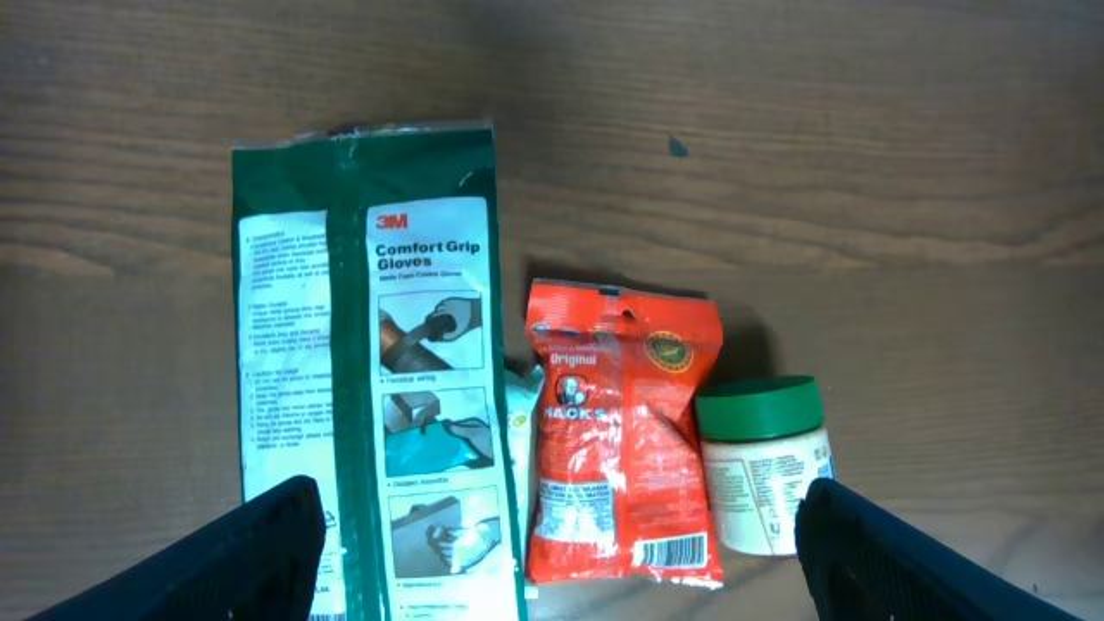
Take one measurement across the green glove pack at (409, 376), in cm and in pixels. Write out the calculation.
Actual size ≈ 12.9 cm
Opposite edges: (241, 388), (500, 370)
Apparent size = √((500 - 241)² + (388 - 370)²) = 260 px
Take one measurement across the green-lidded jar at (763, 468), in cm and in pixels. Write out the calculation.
Actual size ≈ 6.4 cm
Opposite edges: (708, 477), (832, 457)
Apparent size = √((832 - 708)² + (477 - 457)²) = 126 px
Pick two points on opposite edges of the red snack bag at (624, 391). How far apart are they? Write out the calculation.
Actual size ≈ 15.3 cm
Opposite edges: (624, 290), (624, 575)
Apparent size = 575 - 290 = 285 px
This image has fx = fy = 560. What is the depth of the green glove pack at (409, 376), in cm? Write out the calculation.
Depth = focal length × actual size / apparent size = 560 × 12.9 / 260 = 27.8 cm
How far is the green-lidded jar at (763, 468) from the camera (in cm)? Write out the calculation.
Depth = focal length × actual size / apparent size = 560 × 6.4 / 126 = 28.4 cm
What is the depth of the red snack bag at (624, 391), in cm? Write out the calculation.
Depth = focal length × actual size / apparent size = 560 × 15.3 / 285 = 30.1 cm
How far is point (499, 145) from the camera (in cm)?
32.8
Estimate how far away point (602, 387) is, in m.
0.290
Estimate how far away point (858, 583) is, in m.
0.078
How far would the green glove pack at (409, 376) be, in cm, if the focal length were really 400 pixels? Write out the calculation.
Depth = focal length × actual size / apparent size = 400 × 12.9 / 260 = 19.8 cm
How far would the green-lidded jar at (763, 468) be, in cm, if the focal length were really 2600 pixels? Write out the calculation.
Depth = focal length × actual size / apparent size = 2600 × 6.4 / 126 = 132.1 cm
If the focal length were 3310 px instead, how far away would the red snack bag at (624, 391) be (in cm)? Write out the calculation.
Depth = focal length × actual size / apparent size = 3310 × 15.3 / 285 = 177.7 cm
